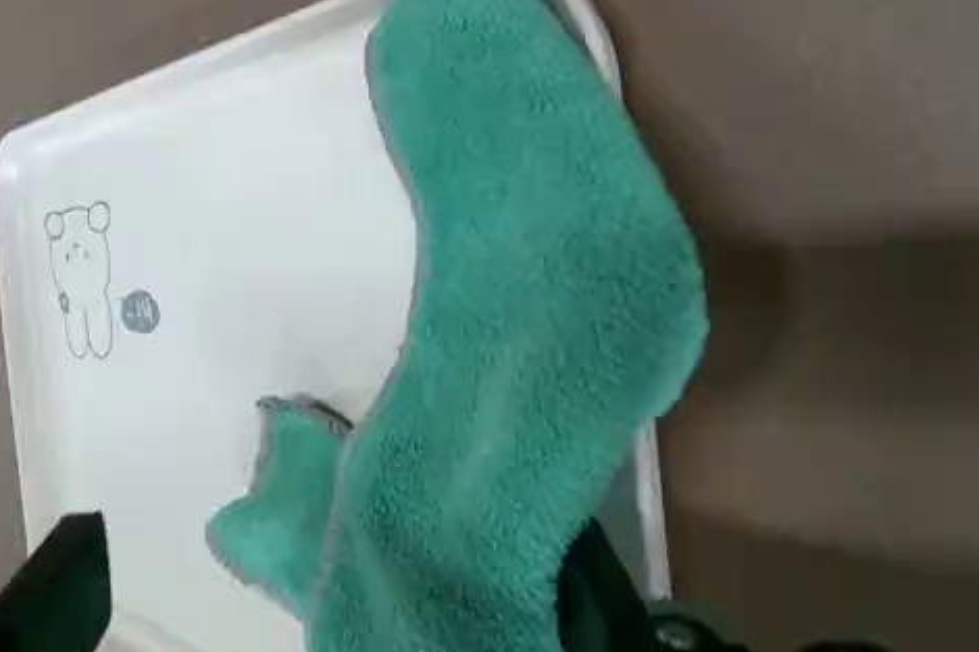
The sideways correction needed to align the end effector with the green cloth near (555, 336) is 0.038 meters to the right.
